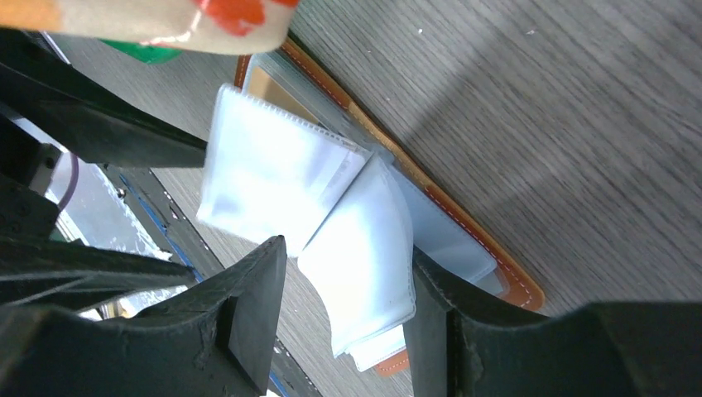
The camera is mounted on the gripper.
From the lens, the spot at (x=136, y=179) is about 34.7cm away.
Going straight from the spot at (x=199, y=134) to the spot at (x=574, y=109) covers 20.8cm.
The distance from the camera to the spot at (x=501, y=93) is 10.5cm.
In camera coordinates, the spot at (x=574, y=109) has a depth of 9.5cm.
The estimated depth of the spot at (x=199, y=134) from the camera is 23.1cm.
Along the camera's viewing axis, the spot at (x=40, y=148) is 17.8cm out.
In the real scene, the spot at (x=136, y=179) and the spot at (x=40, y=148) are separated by 17.7cm, point to point.
